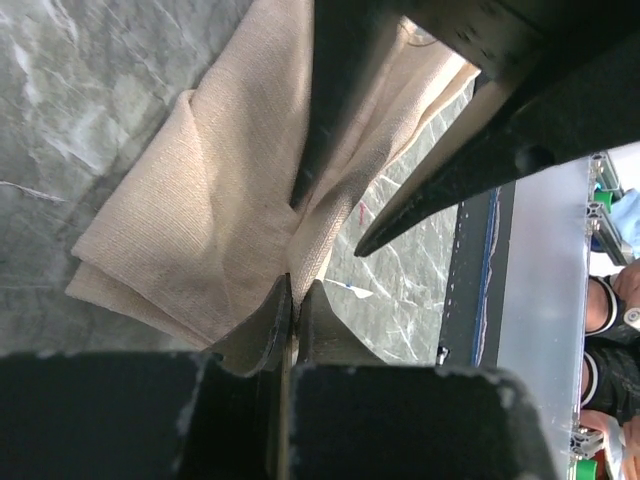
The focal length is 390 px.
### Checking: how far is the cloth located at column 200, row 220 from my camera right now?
Close to 14.7 centimetres.

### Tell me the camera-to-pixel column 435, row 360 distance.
It's roughly 32.8 centimetres from the lens.

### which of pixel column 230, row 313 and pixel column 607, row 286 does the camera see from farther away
That's pixel column 607, row 286.

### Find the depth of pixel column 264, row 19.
Approximately 18.3 centimetres.

